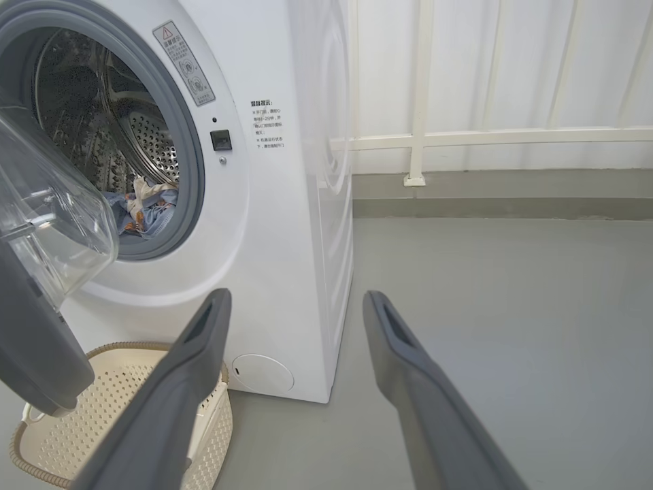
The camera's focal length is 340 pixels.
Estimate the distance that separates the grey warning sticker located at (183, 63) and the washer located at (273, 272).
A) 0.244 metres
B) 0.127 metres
A

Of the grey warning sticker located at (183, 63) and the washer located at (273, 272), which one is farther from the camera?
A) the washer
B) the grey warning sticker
A

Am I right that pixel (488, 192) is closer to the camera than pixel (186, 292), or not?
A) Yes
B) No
B

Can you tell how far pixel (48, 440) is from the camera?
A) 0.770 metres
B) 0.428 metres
B

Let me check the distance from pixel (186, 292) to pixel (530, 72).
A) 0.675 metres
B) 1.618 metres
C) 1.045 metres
C

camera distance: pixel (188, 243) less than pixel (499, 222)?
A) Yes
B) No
A

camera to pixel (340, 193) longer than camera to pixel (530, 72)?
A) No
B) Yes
A

